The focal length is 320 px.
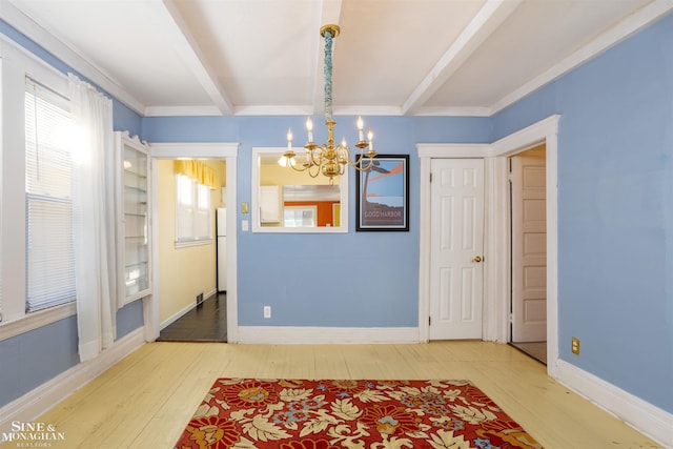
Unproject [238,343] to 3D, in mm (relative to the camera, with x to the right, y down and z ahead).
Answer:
(-1053, 1273, 3391)

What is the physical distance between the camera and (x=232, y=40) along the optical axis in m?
2.20

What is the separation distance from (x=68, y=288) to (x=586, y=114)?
160 inches

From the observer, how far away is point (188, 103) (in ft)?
10.9

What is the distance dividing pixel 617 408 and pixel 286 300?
2782mm

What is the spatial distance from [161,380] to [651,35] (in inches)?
164

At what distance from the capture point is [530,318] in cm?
344

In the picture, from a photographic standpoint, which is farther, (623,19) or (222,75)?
(222,75)

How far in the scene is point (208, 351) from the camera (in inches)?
125

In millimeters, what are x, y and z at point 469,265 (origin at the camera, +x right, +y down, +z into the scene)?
(1470, 453, 3498)

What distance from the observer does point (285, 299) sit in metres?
3.44

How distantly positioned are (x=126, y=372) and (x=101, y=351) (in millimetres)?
276

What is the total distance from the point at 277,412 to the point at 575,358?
229cm

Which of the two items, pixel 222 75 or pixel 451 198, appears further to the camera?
pixel 451 198

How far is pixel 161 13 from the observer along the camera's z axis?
1760mm

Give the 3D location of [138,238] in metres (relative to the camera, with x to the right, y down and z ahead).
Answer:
(-2.06, 0.14, 3.29)

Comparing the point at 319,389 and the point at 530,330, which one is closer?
the point at 319,389

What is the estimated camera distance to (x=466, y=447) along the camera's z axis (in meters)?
1.80

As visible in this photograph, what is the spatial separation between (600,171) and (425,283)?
1.82 metres

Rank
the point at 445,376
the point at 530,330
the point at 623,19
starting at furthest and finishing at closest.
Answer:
the point at 530,330, the point at 445,376, the point at 623,19

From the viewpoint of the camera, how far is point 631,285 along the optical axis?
203cm

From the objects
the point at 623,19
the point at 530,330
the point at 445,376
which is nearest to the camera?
the point at 623,19

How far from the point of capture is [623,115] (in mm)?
2072
